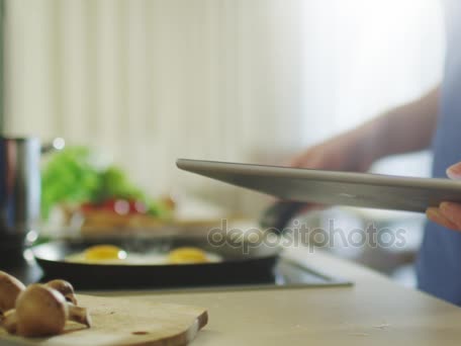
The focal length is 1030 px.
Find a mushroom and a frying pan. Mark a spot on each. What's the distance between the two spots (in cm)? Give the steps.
Mushroom: at (44, 312), depth: about 71.7 cm
Frying pan: at (159, 274), depth: about 98.4 cm
Offset across the image: about 4.1 cm
Depth offset = 98.4 - 71.7 = 26.7 cm
Total distance = sqrt(offset across the image^2 + depth offset^2) = sqrt(4.1^2 + 26.7^2) = 27.0 cm
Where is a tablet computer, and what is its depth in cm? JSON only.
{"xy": [344, 186], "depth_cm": 82.4}
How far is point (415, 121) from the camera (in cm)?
141.9
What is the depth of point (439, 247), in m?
1.281
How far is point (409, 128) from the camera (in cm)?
141.8
